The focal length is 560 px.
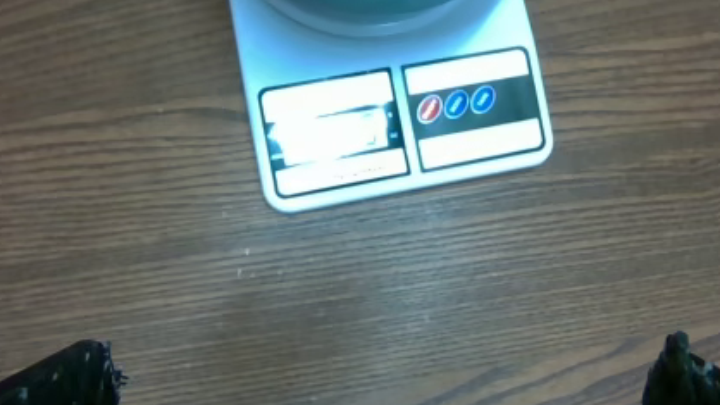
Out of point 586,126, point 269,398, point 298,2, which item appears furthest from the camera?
point 586,126

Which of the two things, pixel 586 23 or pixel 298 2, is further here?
pixel 586 23

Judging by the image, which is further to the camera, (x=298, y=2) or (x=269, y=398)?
(x=269, y=398)

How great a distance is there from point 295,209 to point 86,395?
0.193m

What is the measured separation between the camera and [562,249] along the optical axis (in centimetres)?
29.8

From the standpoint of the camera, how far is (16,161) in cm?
29.3

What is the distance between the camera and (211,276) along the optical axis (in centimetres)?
29.0

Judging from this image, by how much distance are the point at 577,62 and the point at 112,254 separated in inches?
10.68

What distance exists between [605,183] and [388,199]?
4.77 inches

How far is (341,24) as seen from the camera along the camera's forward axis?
0.865 feet

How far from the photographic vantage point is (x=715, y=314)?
0.973ft

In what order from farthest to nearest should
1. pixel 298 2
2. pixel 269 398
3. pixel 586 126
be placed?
pixel 586 126 > pixel 269 398 > pixel 298 2

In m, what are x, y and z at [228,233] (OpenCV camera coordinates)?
(-0.067, 0.016, 0.293)

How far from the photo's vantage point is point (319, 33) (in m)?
0.282

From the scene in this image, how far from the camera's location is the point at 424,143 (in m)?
0.284

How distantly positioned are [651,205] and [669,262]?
0.106 feet

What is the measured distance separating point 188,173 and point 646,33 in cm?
27.1

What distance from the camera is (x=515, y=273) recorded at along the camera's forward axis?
295 mm

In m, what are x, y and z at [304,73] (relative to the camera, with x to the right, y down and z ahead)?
(-0.028, -0.065, 0.281)

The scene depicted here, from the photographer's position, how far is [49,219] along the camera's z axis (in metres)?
0.290

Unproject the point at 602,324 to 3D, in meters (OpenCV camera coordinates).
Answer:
(0.129, 0.065, 0.294)

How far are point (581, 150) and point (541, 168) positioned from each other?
25mm
